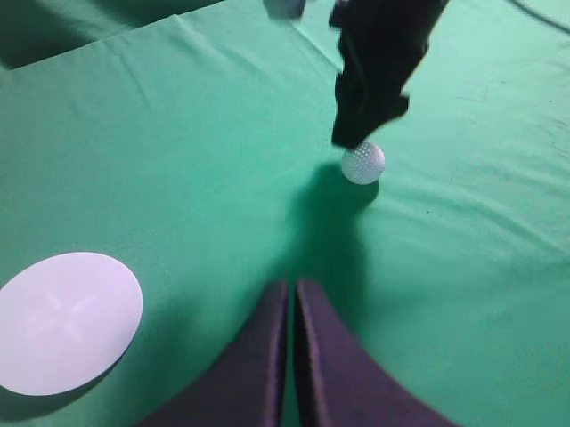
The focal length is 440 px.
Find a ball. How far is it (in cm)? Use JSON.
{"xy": [364, 162], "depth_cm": 38.5}
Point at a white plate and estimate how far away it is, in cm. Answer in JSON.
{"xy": [62, 321], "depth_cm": 34.3}
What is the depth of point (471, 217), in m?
0.378
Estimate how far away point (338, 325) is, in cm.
9.3
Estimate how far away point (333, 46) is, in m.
0.556
